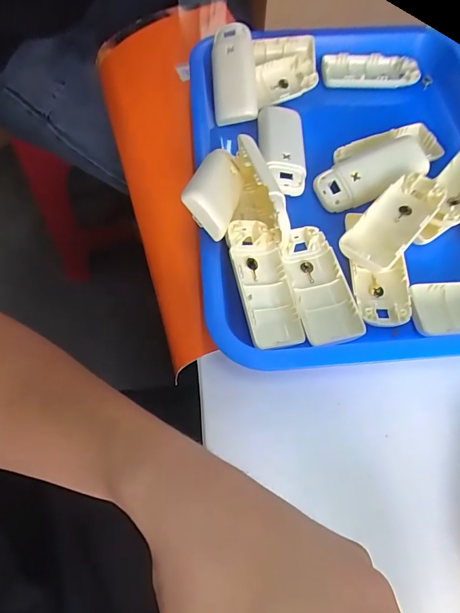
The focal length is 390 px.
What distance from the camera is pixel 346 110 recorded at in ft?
1.51

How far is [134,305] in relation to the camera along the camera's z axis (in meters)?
1.35

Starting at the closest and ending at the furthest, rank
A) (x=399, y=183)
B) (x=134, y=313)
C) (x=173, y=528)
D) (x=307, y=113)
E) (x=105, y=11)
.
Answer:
(x=173, y=528), (x=399, y=183), (x=307, y=113), (x=105, y=11), (x=134, y=313)

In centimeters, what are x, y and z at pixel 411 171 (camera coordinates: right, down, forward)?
(16.2, -12.0, 35.2)

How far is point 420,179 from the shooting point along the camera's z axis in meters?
0.35

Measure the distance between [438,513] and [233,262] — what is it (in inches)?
8.85

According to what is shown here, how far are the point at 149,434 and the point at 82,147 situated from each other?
2.021 ft

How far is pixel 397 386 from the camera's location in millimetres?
297

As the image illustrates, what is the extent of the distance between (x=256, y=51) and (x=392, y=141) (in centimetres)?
17.6

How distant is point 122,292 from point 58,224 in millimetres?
288

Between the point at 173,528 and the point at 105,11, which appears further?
the point at 105,11

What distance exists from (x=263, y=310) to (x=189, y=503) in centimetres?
17.5

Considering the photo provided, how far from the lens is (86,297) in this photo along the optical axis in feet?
4.41

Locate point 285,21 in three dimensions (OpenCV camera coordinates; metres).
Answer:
(0.068, -0.345, 0.478)

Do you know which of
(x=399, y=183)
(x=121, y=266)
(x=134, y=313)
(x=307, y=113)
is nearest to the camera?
(x=399, y=183)

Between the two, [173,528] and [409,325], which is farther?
[409,325]

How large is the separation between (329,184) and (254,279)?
126 millimetres

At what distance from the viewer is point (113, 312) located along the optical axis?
138.1cm

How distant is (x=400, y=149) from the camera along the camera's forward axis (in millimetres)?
365

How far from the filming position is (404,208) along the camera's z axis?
1.128 feet

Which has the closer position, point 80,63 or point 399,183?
point 399,183

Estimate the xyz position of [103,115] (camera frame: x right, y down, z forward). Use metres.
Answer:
(-0.203, -0.306, 0.632)

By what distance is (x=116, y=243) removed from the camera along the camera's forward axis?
1.18 metres
